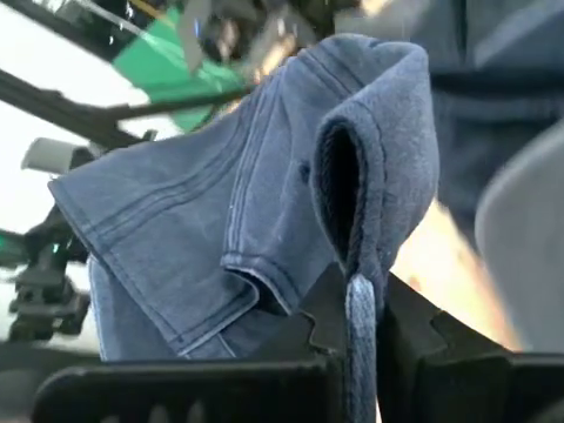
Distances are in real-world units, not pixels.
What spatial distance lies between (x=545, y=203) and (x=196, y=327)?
202 mm

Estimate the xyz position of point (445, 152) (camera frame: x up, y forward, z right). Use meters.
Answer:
(0.049, 0.302, 0.136)

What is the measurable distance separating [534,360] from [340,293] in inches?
1.99

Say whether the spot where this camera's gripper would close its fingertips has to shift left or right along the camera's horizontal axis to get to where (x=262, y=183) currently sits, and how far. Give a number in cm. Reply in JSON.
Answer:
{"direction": "left", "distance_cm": 3.1}

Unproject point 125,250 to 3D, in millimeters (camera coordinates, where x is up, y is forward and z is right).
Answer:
(-17, 172, -67)

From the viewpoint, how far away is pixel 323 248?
15.1cm

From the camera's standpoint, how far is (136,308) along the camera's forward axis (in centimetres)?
16.9

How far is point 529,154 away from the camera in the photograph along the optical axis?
203mm

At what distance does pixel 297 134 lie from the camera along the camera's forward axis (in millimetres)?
162

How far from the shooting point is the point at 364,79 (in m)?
0.14

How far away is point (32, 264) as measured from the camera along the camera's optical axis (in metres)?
0.70

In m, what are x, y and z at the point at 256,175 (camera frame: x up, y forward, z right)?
(0.016, 0.168, -0.010)

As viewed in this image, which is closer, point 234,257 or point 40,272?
point 234,257

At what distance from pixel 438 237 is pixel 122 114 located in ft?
1.81

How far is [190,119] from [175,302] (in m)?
0.56

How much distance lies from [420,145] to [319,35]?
561 millimetres

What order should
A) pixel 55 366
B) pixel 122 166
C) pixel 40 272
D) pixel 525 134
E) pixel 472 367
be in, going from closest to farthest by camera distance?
pixel 472 367 < pixel 122 166 < pixel 525 134 < pixel 40 272 < pixel 55 366

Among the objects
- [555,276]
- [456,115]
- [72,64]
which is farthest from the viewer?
[72,64]

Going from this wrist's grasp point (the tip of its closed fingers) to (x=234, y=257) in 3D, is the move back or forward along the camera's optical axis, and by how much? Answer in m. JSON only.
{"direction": "forward", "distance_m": 0.051}

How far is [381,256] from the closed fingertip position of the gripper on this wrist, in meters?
0.02

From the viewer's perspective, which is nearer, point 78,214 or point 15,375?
point 78,214

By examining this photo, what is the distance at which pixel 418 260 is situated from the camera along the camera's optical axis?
327mm

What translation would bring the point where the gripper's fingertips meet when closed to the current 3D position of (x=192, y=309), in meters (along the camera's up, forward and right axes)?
(-0.022, 0.055, -0.059)

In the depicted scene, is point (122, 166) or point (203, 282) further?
point (122, 166)

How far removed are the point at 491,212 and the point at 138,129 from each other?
59.9 cm

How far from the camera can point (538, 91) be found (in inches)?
9.32

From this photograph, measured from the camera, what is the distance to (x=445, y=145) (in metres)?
0.30
